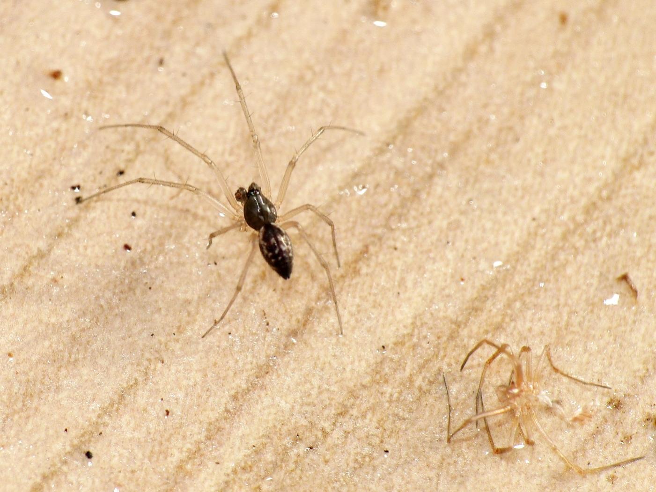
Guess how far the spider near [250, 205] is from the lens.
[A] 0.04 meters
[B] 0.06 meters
A
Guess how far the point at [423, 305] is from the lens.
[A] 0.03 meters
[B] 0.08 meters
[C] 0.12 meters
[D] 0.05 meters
A
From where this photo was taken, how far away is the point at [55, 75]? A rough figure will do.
0.04 meters
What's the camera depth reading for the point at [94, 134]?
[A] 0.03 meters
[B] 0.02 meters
A
